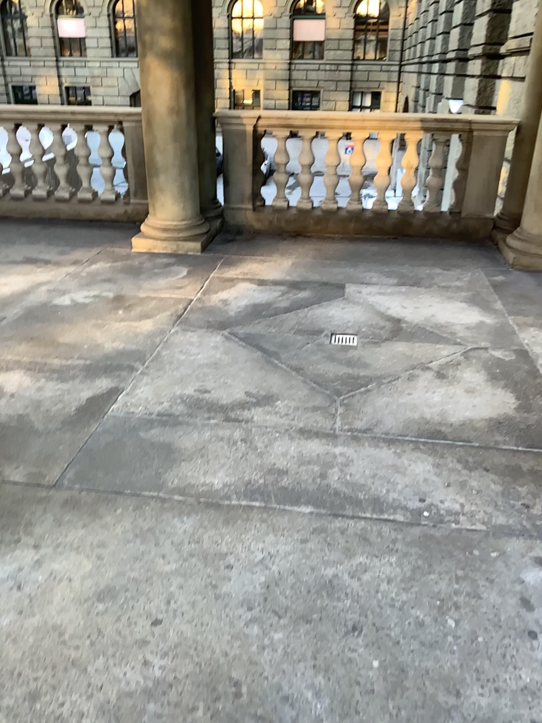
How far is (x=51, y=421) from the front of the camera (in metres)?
2.51

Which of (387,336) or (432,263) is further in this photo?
(432,263)

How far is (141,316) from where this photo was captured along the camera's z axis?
359 cm

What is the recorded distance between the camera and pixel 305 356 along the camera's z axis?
3.13 meters

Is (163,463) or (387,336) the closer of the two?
(163,463)

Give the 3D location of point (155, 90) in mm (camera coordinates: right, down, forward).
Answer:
(-866, -1987, 4520)

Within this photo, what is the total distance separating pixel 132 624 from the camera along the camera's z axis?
160cm

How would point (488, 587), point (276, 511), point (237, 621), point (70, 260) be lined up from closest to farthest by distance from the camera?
point (237, 621) < point (488, 587) < point (276, 511) < point (70, 260)

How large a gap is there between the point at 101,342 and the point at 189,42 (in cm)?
258

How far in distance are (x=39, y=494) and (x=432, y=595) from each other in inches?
52.5

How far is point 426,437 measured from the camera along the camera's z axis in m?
2.44

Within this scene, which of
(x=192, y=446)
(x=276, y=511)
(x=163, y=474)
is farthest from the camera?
(x=192, y=446)

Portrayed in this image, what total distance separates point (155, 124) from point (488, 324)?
9.56ft

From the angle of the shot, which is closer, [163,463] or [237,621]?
[237,621]

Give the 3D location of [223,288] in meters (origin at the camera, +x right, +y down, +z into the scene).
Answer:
(-0.32, -0.44, 4.06)

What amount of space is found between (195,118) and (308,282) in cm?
167

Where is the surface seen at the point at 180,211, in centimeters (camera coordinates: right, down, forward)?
(-73, -115, 488)

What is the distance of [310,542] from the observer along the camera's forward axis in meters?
1.89

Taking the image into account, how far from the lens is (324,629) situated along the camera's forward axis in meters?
1.60

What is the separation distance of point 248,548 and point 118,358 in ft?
4.96

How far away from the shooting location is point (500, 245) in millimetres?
4738

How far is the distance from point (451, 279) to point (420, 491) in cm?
253

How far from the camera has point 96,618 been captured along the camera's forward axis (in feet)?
5.29
